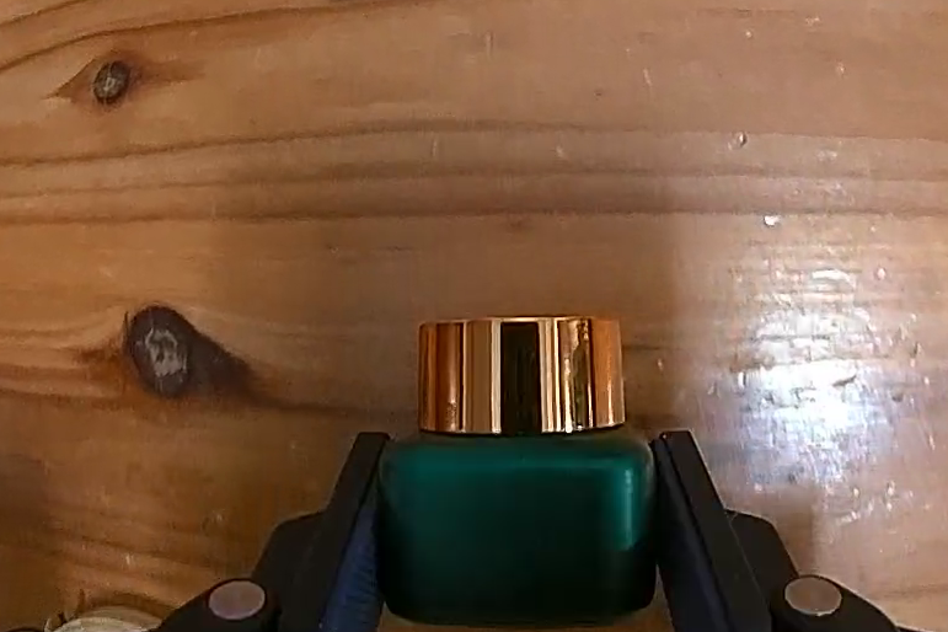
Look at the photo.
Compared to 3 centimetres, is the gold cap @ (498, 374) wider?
No.
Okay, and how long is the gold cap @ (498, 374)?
2.7 centimetres.
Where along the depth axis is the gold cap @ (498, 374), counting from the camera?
9.3 centimetres.
